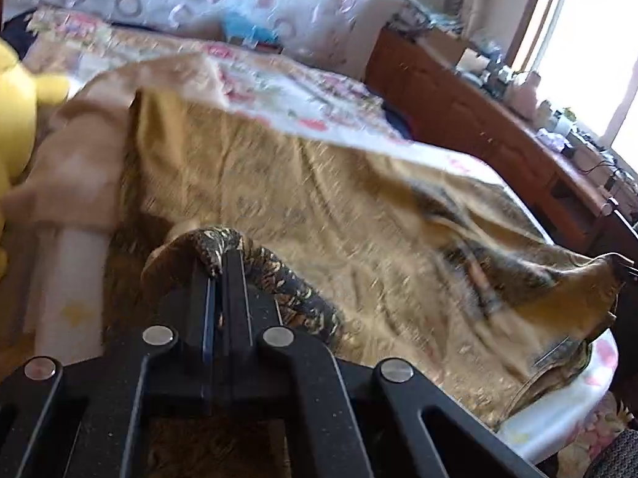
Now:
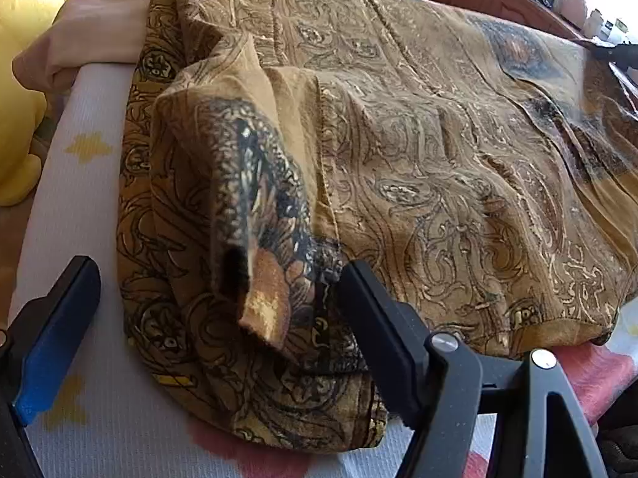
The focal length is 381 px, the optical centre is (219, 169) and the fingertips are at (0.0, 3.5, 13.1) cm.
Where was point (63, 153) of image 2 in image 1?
[57, 317]
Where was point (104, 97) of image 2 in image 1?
[85, 268]
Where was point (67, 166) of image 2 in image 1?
[61, 328]
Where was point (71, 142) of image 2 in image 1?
[62, 307]
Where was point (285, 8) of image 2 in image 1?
[230, 179]
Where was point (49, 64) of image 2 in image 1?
[34, 216]
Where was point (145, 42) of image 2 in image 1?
[116, 217]
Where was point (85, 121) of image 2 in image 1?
[71, 290]
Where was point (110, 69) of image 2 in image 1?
[87, 237]
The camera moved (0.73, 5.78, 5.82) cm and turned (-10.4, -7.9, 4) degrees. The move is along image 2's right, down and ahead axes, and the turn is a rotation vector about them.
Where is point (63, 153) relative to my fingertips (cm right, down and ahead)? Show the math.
Match in image 1: (57, 317)
Lens distortion: too large to triangulate
Depth ≈ 14.6 cm
Right of the camera ≈ -6.4 cm
Down from the camera ≈ -0.6 cm
From the fingertips = (right, down, depth) − fingertips = (-6.4, -0.6, 14.6) − (0.0, 3.5, 13.1) = (-6.4, -4.1, 1.5) cm
Between the fingers? no
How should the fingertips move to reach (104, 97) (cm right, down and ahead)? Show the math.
Match in image 1: (85, 268)
Lens distortion: too large to triangulate
Depth ≈ 17.3 cm
Right of the camera ≈ -5.5 cm
Down from the camera ≈ -3.4 cm
From the fingertips = (right, down, depth) − fingertips = (-5.5, -3.4, 17.3) − (0.0, 3.5, 13.1) = (-5.5, -6.9, 4.2) cm
Between the fingers? no
